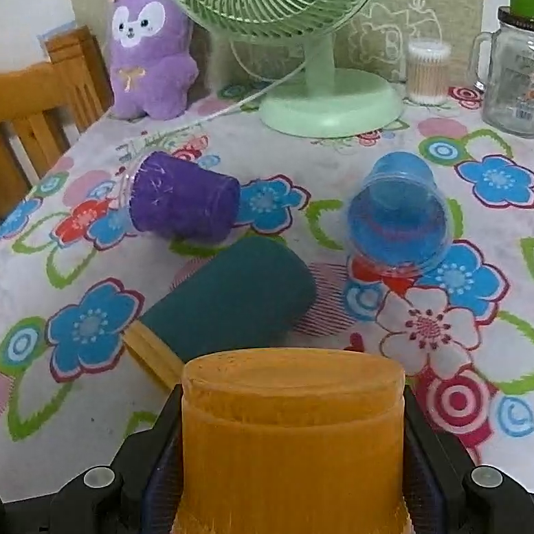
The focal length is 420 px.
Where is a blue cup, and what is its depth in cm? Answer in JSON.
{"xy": [399, 225], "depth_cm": 32.1}
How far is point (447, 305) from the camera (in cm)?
27.4
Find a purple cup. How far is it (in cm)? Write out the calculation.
Position in the image: (182, 201)
Edge pixels: (175, 237), (193, 162)
Span in the image = sqrt((193 - 175)^2 + (237 - 162)^2) = 77 px
Physical span: about 6.2 cm
Depth = focal length * physical span / span in the image = 420 * 6.2 / 77 = 33.8 cm
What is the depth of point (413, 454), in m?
0.086
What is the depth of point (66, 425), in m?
0.243
